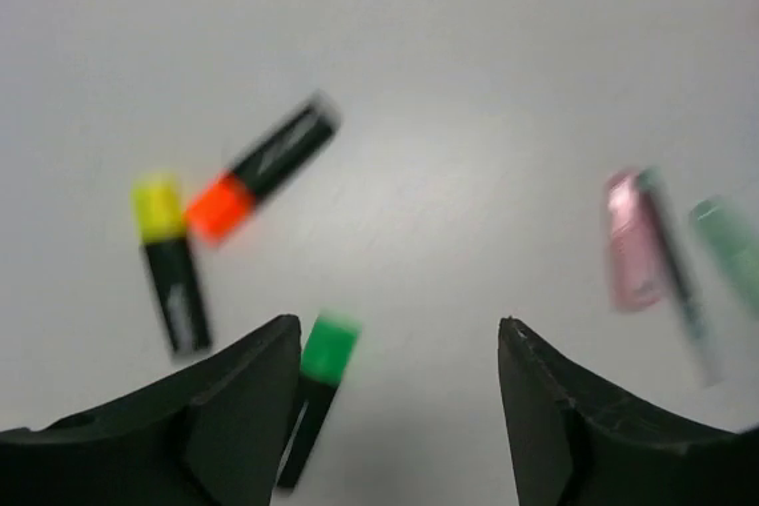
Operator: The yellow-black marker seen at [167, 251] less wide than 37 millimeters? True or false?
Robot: true
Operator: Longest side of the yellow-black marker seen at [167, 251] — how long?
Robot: 0.105 meters
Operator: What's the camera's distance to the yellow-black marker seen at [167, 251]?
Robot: 0.297 meters
